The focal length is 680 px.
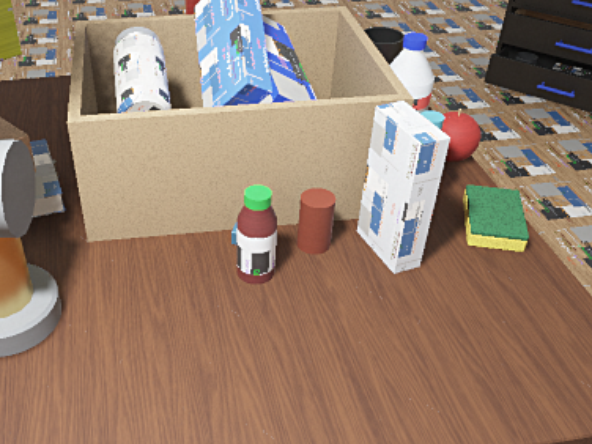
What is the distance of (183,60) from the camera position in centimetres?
103.5

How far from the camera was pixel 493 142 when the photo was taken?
232.3 centimetres

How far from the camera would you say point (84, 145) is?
0.766 metres

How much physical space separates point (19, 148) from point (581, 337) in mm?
617

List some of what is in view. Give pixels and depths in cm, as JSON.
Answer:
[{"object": "bottle", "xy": [257, 236], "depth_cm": 76.0}, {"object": "jar", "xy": [140, 71], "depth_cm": 83.0}, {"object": "cylinder", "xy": [315, 221], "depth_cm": 82.3}, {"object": "box", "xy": [400, 185], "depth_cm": 77.8}]

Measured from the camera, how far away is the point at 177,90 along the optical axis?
3.482 ft

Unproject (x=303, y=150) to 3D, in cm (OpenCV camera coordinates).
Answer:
(0.8, -8.6, 83.5)

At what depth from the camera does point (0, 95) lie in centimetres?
114.5

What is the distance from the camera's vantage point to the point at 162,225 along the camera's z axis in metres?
0.857

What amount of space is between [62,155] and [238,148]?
13.44 inches

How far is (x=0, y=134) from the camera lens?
83.1 centimetres

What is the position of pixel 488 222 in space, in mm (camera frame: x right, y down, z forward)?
(240, 2, 887)

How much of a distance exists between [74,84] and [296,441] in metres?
0.497

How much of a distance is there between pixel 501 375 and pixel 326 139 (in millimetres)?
331

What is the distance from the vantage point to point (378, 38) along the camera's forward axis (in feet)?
3.790
